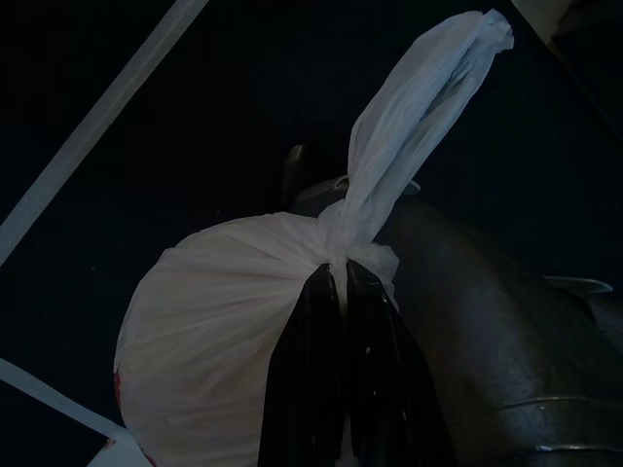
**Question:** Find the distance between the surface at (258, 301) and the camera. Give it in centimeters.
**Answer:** Roughly 11.6 centimeters.

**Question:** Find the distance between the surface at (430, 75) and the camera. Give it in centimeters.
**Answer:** Roughly 11.0 centimeters.

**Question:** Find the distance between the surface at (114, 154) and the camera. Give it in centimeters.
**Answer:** Roughly 58.3 centimeters.

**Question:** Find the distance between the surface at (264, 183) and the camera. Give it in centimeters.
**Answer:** Roughly 63.4 centimeters.

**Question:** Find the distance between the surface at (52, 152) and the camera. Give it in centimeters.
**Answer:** Roughly 56.5 centimeters.

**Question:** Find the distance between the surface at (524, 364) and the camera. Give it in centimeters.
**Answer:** Roughly 12.9 centimeters.

